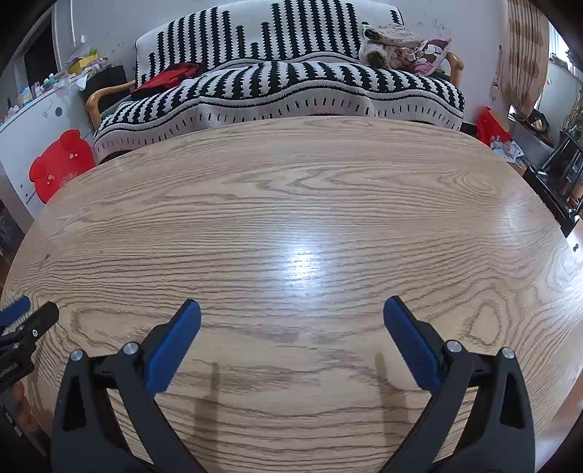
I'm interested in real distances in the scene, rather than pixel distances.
Query: What's the distance between the spot at pixel (431, 187) and the spot at pixel (156, 203)?
Result: roughly 33.0 centimeters
Query: How far from the camera would you say the table at (292, 204) is?
Result: Approximately 21.3 centimeters.
Query: When you look at this photo, can you tell me which of the two, the spot at pixel (156, 203) or the spot at pixel (472, 256), is positioned farther away from the camera that took it?
Result: The spot at pixel (156, 203) is more distant.
Query: distance between the spot at pixel (367, 416) and the table at (292, 204)?
Result: Approximately 18.7 centimeters.
Query: distance from the spot at pixel (356, 287) to the spot at pixel (472, 256)?
Result: I'd say 12.4 centimeters.
Query: How far away does the spot at pixel (367, 416) sit from the point where this was shot?
Result: The spot at pixel (367, 416) sits about 9.7 centimeters away.
Query: how far the spot at pixel (241, 341) from the spot at pixel (188, 63)
Result: Somewhere around 132.8 centimeters.
